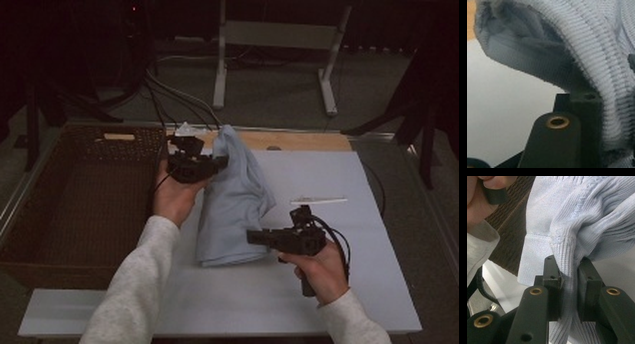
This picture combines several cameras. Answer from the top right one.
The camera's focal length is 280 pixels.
camera range gap the point at (597, 59) over the point at (560, 159) (cm): 3
additional distance the point at (503, 146) beyond the point at (583, 55) (cm): 20
camera-to-point at (503, 95) distance (cm): 33
the point at (584, 54) → the point at (503, 146) length (cm): 22
distance from camera to the point at (584, 54) (cm): 9
depth of the point at (593, 164) (cm): 8
d(the point at (593, 164), the point at (597, 59)) (cm): 3
